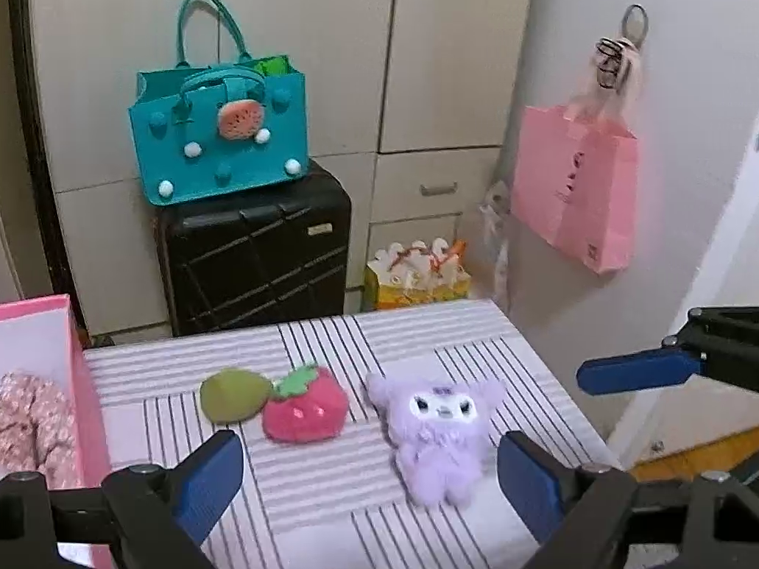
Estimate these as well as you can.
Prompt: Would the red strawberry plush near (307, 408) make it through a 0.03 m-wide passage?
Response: No

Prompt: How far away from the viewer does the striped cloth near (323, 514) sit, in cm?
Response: 33.6 cm

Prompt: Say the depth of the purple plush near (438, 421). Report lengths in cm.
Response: 36.5 cm

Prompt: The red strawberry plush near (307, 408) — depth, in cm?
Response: 36.5 cm

